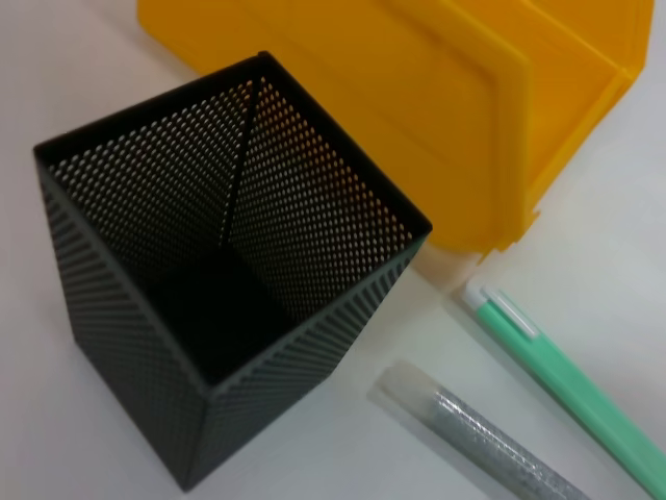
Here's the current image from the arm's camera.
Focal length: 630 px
Say how far pixel column 435, row 307 is from pixel column 626, row 365.
A: 6.6 cm
B: 18.2 cm
C: 13.0 cm
D: 9.2 cm
D
Taking 9 cm as the threshold, is pixel column 138, row 233 beyond it from the camera?
A: Yes
B: No
A
dist pixel column 274, row 181 to pixel column 379, row 292?
A: 8.9 cm
B: 5.7 cm
B
Can you tell how far pixel column 435, row 307 is from the camera?
A: 14.9 cm
B: 27.9 cm
B
Let me know the depth of pixel column 379, row 292.
A: 8.4 cm
B: 36.6 cm
C: 4.0 cm
D: 17.5 cm
D
